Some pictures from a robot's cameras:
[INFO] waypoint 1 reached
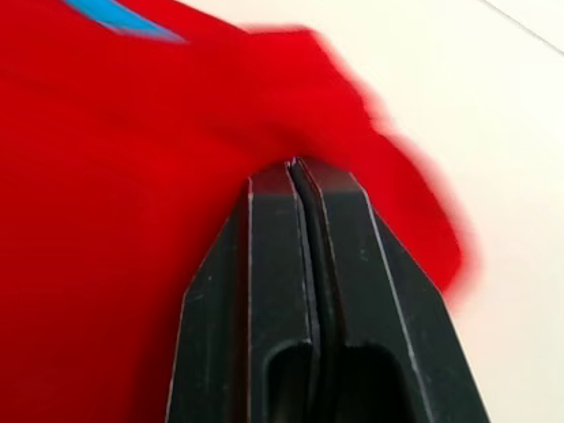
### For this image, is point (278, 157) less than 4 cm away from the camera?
No.

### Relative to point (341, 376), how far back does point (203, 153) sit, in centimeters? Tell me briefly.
4.1 cm, approximately.

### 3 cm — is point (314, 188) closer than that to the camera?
No.

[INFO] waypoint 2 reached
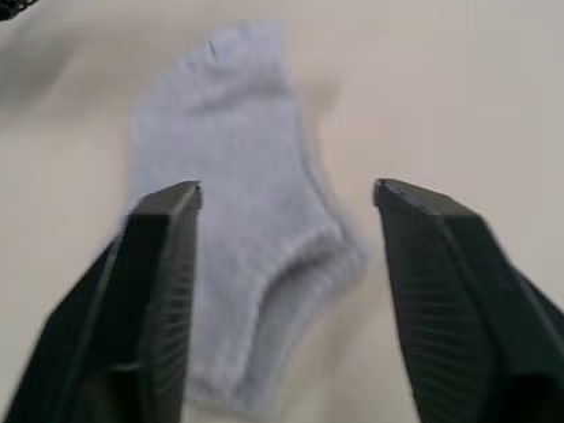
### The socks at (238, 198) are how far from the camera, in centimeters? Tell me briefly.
About 20.4 cm from the camera.

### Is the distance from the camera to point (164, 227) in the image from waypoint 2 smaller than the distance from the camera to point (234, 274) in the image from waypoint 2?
Yes.

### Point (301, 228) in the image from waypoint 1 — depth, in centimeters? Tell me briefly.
6.9 cm, roughly.

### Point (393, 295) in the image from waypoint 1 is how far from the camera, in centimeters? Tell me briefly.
6.2 cm or so.

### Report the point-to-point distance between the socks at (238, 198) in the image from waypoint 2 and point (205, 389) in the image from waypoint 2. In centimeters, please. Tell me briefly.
About 7.0 cm apart.

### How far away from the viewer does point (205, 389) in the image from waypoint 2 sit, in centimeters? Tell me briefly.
Approximately 16.8 cm.

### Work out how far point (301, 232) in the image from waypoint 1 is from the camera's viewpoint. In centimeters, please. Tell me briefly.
Depth: 6.9 cm.

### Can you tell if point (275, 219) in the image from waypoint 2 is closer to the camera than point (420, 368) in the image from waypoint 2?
No.

